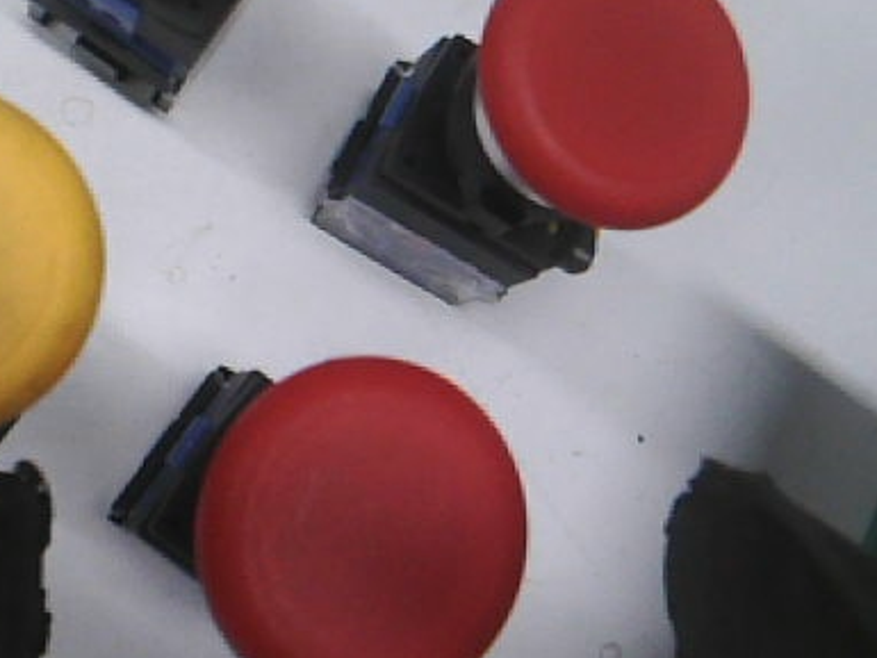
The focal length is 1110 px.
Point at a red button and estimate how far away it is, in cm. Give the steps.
Pixel: (358, 522)
Endpoints: (197, 535), (525, 535)
Apparent size = 525 - 197 = 328 px
True size ≈ 3.7 cm
Depth = focal length * true size / apparent size = 1110 * 3.7 / 328 = 12.5 cm
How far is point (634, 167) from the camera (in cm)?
14.1
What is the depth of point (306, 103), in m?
0.209
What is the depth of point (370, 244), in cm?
20.1
